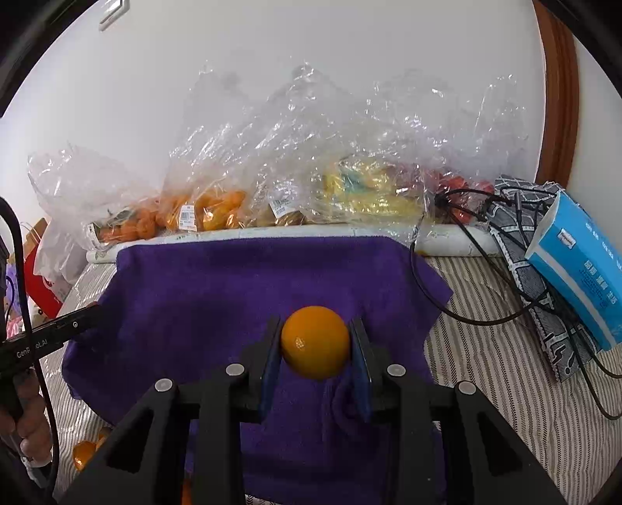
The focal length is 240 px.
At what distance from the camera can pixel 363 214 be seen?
223 mm

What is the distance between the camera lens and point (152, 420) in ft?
0.159

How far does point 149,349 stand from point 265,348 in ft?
0.602

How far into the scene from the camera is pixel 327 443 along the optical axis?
120mm

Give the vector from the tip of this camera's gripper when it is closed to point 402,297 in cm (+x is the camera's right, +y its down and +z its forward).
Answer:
(6.0, -1.3, 3.2)

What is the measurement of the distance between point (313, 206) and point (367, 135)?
0.334 ft

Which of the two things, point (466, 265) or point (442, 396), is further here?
point (466, 265)

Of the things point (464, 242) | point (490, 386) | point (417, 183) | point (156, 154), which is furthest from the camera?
point (156, 154)

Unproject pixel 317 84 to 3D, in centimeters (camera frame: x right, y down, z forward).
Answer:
(0.2, -24.2, 25.5)

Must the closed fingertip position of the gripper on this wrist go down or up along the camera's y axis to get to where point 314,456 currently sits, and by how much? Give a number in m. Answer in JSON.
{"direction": "down", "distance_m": 0.084}

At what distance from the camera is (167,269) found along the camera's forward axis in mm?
255

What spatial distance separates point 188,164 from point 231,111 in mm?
103

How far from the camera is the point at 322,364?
9.3 cm

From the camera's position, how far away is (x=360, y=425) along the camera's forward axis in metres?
0.123

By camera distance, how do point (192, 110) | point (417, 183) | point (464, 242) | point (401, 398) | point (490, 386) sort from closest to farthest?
point (401, 398) < point (490, 386) < point (417, 183) < point (464, 242) < point (192, 110)

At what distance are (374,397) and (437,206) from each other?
207 mm

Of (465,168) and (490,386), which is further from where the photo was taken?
(465,168)

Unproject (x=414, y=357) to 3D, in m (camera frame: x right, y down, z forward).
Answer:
(0.059, 0.056, 0.125)

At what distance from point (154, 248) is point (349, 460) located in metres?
0.307

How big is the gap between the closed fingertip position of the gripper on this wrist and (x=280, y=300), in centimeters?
9.1

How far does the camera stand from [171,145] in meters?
0.298

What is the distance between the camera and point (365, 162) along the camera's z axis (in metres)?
0.236

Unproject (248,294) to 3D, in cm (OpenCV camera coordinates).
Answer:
(-6.5, 2.9, 22.4)

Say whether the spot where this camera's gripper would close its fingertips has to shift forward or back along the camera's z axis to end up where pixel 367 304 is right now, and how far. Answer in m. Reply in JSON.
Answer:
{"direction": "forward", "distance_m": 0.061}

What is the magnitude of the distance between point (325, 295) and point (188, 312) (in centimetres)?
14.0

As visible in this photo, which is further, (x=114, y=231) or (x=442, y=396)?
(x=114, y=231)

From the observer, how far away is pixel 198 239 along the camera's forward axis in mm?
252
